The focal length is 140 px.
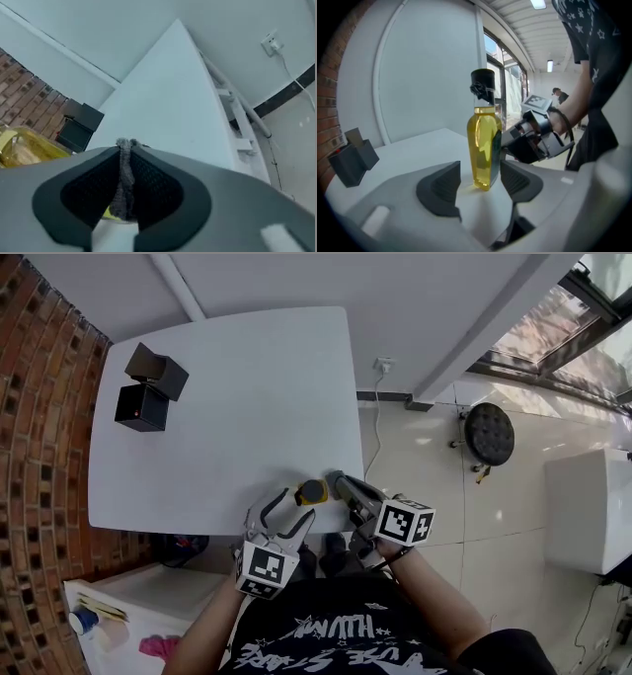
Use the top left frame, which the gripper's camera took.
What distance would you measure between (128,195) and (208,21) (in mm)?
514

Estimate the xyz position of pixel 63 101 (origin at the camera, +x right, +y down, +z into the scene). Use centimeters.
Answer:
(-62.1, -12.9, 78.3)

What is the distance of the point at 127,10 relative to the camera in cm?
35.6

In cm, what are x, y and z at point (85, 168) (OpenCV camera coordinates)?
(-4.1, 2.8, 7.8)

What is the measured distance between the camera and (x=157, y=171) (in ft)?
0.294

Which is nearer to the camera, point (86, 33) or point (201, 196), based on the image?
point (201, 196)

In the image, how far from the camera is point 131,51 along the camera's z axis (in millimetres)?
498

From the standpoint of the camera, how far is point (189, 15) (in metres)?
0.362

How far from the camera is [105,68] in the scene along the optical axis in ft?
1.905

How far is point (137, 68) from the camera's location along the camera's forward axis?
491 mm

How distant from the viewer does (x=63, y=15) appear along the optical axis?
1.174 ft

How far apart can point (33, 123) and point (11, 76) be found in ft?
1.173

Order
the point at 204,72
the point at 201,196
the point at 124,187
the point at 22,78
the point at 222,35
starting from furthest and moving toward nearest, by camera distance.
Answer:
the point at 22,78, the point at 222,35, the point at 204,72, the point at 124,187, the point at 201,196

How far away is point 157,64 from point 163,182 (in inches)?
12.45

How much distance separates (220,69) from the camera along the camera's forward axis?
0.533 m

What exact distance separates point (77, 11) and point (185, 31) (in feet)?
1.440

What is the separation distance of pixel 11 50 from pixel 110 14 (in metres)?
0.793

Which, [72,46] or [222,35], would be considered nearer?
[222,35]

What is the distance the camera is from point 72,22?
1.274 ft

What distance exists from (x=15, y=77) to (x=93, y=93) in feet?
1.814

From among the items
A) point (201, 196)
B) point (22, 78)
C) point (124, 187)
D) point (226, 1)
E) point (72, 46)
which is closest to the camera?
point (201, 196)

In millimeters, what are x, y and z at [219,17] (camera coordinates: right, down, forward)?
(227, -337, 358)

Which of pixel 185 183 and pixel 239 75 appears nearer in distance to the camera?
pixel 185 183
